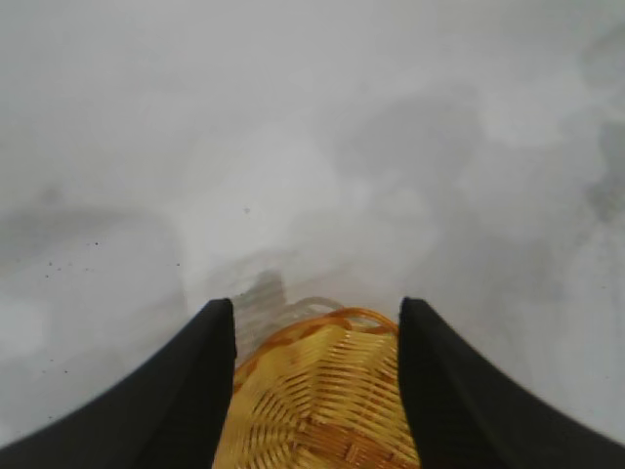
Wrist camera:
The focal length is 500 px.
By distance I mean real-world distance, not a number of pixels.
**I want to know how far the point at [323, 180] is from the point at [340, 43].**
approximately 3.1 in

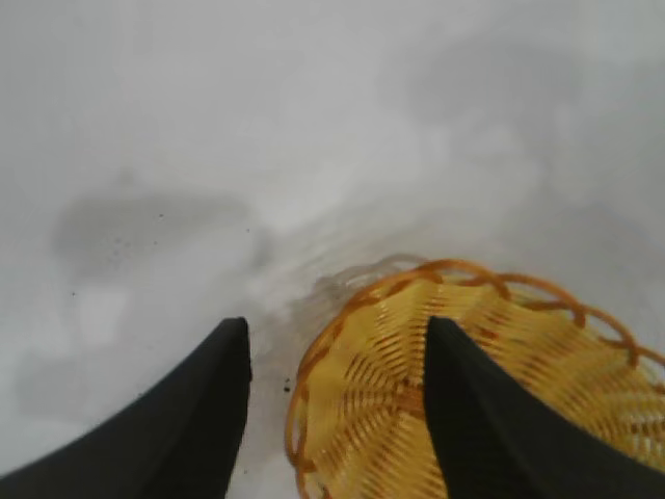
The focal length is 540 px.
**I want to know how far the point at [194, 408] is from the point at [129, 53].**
approximately 7.8 in

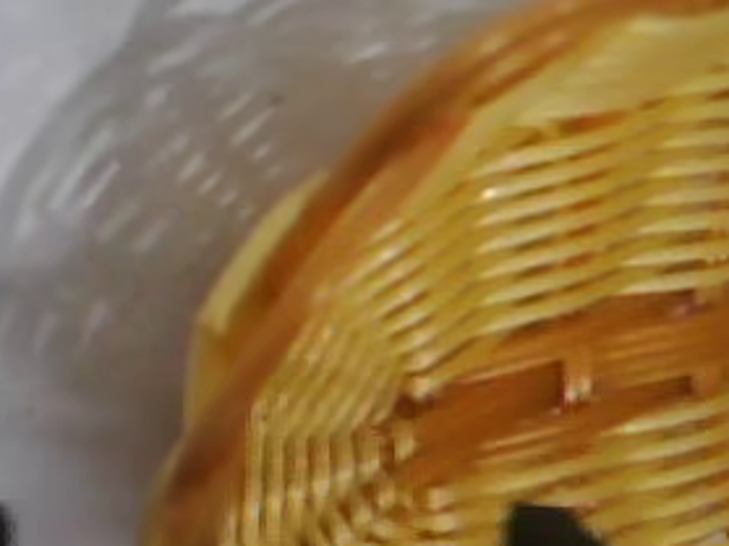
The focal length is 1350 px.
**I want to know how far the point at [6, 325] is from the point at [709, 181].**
approximately 3.5 in

